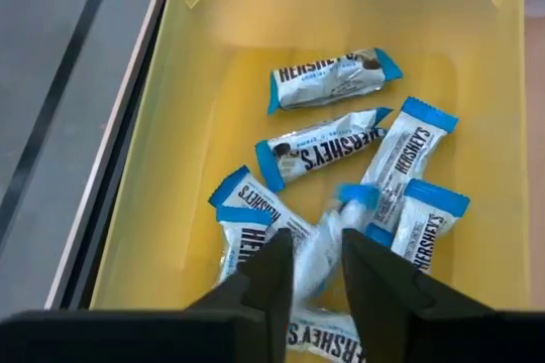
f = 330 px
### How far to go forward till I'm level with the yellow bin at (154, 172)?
Estimated 8.6cm.

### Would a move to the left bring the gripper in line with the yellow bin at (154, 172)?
yep

